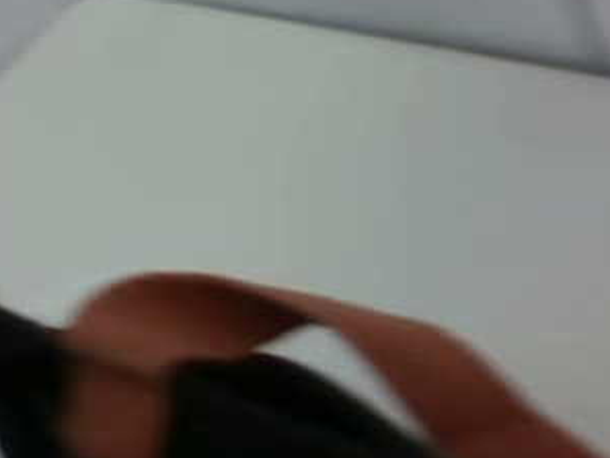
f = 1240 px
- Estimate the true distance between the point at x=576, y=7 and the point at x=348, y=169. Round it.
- about 13 centimeters
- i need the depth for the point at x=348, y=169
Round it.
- about 58 centimeters
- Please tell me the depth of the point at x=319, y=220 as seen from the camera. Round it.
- about 56 centimeters
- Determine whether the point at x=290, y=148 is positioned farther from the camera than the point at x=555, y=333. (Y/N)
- Y
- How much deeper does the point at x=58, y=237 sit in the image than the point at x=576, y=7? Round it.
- about 13 centimeters
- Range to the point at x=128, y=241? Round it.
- about 62 centimeters
